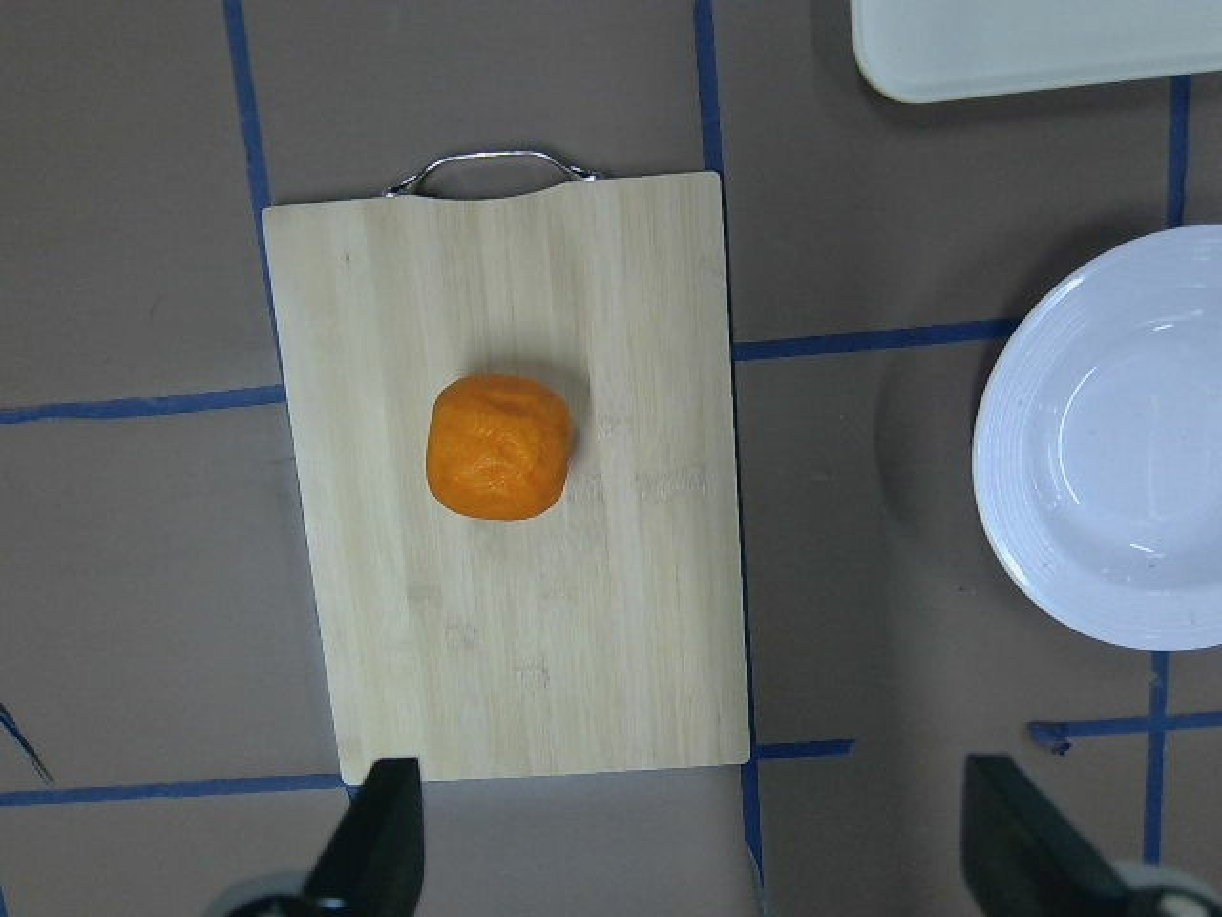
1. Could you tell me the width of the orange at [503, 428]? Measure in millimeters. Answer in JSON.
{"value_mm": 68}
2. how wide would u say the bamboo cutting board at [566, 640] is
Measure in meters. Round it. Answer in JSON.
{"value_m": 0.24}
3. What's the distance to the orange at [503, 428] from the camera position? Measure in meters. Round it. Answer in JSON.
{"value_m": 0.42}
